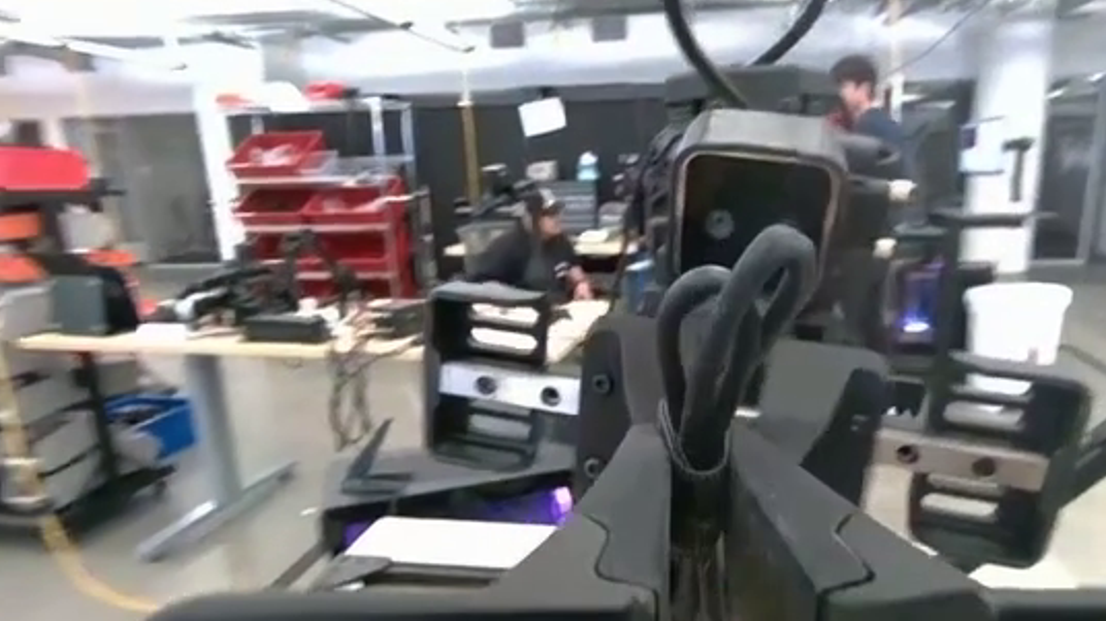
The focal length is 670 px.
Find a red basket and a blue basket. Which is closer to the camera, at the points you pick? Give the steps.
Red basket: at (271, 155), depth ≈ 440.5 cm
Blue basket: at (170, 426), depth ≈ 284.5 cm
Comparison: 284.5 < 440.5
Closer to the camera: blue basket
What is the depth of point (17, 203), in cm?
215.2
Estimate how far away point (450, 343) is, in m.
0.205
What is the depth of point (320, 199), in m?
4.273
